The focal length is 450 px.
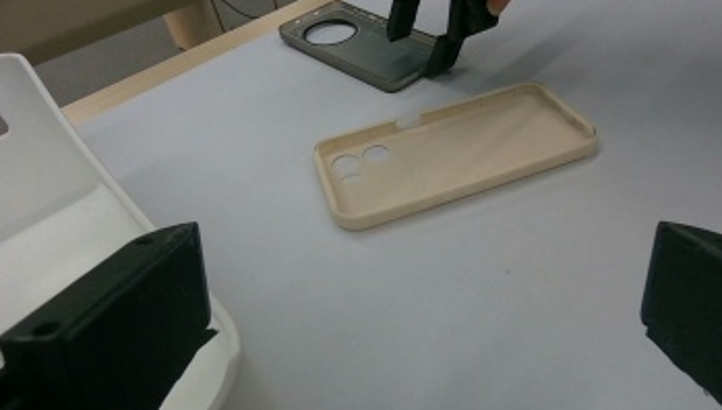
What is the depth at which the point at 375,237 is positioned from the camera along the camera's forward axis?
25.0cm

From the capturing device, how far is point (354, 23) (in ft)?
1.468

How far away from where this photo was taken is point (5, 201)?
0.294 metres

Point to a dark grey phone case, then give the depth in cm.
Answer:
(358, 44), 41.3 cm

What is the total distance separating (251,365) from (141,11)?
1654 millimetres

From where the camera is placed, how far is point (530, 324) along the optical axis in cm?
19.8

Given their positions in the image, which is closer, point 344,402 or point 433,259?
point 344,402

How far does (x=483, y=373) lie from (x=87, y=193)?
0.920ft

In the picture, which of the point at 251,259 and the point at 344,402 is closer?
the point at 344,402

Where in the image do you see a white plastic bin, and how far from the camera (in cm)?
[34, 214], 30.4 cm

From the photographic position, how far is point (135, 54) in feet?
7.193

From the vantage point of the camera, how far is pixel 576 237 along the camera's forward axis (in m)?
0.228

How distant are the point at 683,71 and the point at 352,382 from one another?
323 millimetres

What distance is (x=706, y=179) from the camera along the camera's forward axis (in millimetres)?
241

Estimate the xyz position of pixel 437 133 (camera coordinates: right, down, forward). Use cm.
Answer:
(5.3, -4.9, 30.4)

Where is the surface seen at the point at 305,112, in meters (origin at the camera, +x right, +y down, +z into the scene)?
(-0.042, -0.071, 0.351)

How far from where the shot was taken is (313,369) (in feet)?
0.657

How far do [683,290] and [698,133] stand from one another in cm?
25.2

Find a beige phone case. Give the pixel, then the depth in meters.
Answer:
(458, 154), 0.286 meters
